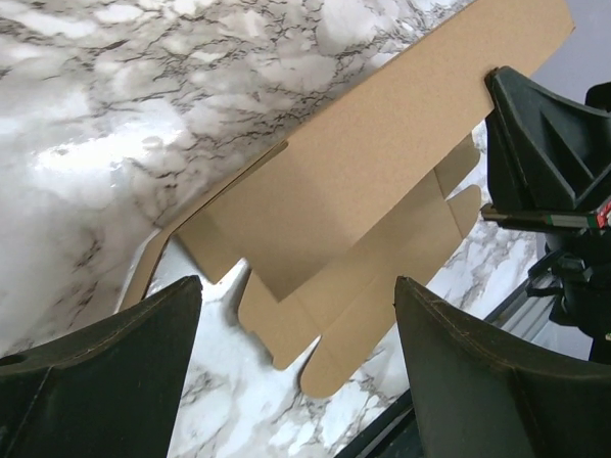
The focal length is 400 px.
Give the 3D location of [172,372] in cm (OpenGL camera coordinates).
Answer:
(-4.0, -4.3, -11.9)

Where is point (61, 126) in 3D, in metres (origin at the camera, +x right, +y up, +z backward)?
(-0.112, 0.047, -0.186)

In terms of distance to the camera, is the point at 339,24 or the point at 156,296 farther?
the point at 339,24

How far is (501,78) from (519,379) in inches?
7.05

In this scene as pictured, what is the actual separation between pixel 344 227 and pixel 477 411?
3.66 inches

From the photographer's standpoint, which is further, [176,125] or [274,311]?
[274,311]

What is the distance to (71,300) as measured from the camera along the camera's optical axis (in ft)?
0.62

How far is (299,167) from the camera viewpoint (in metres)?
0.15

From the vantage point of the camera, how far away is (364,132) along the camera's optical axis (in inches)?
6.50

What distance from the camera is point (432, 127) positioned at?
0.18 m

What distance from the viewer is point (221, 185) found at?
23.8cm

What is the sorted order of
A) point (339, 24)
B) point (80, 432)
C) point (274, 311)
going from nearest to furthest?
point (80, 432)
point (274, 311)
point (339, 24)

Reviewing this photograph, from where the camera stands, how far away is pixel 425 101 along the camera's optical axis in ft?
0.59

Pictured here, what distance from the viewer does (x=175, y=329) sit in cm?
12.2

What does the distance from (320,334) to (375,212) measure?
157mm

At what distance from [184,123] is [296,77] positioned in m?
0.10

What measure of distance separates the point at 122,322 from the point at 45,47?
0.15m

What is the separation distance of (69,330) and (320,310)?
0.534 ft

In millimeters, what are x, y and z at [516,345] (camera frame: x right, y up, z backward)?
(45, -24, -82)

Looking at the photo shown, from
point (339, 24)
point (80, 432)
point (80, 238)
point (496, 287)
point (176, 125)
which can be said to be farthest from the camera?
point (496, 287)

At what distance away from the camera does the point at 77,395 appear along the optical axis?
0.238 ft

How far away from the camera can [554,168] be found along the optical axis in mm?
203

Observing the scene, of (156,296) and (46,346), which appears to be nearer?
(46,346)
